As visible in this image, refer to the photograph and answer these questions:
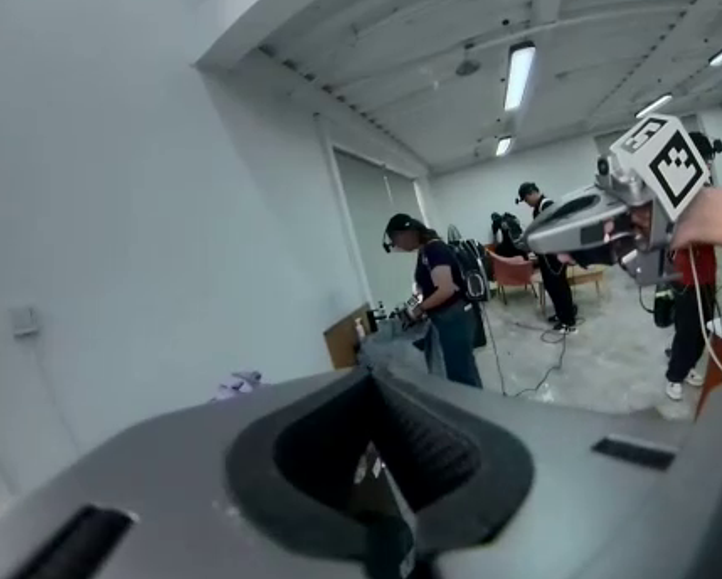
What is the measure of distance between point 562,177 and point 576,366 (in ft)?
11.625

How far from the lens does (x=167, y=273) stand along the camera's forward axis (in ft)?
2.795

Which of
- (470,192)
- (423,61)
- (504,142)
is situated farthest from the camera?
(470,192)

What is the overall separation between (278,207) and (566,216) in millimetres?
1446

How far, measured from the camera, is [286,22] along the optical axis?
95.5cm

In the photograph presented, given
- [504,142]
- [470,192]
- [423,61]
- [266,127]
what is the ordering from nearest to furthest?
[266,127]
[423,61]
[504,142]
[470,192]

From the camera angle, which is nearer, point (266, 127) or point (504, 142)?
point (266, 127)

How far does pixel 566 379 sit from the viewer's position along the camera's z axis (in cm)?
171.0

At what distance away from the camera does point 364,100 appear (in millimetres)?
2056

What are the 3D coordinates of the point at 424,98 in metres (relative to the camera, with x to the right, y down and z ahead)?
(0.693, -2.045, 2.201)

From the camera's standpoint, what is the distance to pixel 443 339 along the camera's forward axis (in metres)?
1.578

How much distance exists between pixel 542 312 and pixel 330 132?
11.017 ft

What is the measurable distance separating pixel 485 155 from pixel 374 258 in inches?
122.49

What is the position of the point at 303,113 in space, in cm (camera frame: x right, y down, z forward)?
(-47.3, -138.1, 168.7)

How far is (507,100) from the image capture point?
1.828 meters

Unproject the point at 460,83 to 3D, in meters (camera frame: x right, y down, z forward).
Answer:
(1.034, -2.096, 1.967)

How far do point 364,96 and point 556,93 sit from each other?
2785mm

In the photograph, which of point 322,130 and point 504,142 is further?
point 504,142

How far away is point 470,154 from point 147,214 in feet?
15.689

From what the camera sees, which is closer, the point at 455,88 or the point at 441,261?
the point at 441,261

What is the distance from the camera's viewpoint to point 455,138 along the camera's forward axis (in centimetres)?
356.4

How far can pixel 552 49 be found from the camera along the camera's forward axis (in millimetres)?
1370

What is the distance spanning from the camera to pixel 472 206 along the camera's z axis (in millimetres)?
4138
